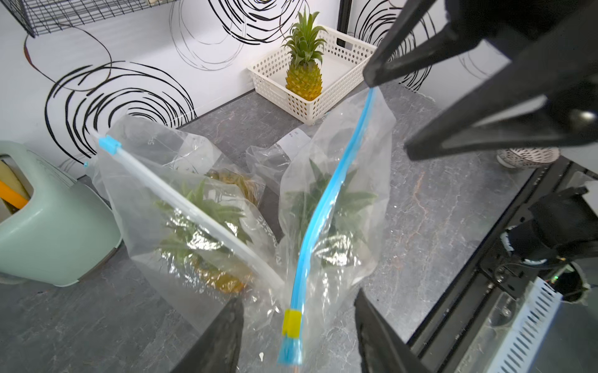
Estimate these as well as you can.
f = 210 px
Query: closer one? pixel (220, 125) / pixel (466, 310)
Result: pixel (466, 310)
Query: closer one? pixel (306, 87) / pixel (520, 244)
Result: pixel (520, 244)
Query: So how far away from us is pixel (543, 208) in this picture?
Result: 13.2 in
